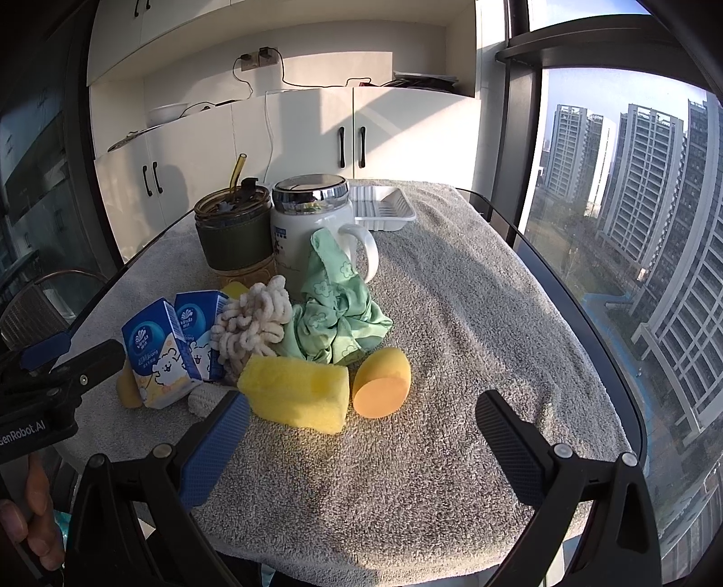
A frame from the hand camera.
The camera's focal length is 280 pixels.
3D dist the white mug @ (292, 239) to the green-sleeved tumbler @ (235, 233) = 6.1 centimetres
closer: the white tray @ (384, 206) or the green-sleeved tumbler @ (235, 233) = the green-sleeved tumbler
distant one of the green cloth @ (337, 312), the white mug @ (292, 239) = the white mug
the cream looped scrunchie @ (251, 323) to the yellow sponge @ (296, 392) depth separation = 3.1 centimetres
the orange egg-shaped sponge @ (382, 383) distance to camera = 17.5 centimetres
